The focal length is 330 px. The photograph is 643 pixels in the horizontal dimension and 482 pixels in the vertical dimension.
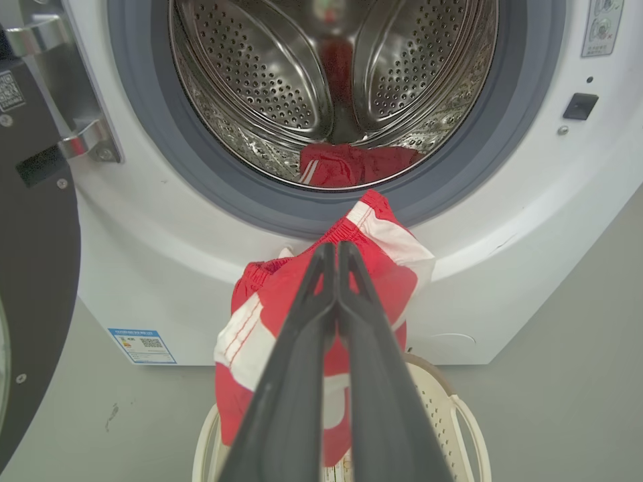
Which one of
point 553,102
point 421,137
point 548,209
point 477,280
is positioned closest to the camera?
point 553,102

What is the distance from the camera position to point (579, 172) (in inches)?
11.57

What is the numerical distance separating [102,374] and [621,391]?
0.91 meters

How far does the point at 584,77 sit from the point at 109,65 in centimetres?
37.3

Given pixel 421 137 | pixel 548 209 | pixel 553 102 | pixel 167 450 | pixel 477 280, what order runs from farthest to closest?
pixel 421 137 → pixel 167 450 → pixel 477 280 → pixel 548 209 → pixel 553 102

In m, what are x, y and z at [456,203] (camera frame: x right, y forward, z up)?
(0.142, 0.339, 0.039)

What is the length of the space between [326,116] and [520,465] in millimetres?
690

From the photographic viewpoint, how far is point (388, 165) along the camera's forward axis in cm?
43.2

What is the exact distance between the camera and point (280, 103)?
2.140ft

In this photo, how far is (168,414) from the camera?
531 millimetres

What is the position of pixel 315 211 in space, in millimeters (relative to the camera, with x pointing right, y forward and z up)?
(-8, 378, 34)

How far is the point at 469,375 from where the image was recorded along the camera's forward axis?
58.1 cm

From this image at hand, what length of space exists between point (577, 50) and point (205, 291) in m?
0.43

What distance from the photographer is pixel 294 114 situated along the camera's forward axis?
66.4 centimetres

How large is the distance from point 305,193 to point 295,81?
12.66 inches

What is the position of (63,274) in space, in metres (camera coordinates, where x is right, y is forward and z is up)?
(-0.210, 0.278, -0.027)

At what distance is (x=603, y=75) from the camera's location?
242 mm

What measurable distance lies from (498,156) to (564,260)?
0.578ft

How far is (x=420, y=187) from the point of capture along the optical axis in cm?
35.1

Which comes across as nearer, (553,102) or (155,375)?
(553,102)

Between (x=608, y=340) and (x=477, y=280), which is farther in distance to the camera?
(x=608, y=340)

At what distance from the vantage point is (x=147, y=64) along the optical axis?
0.25 meters
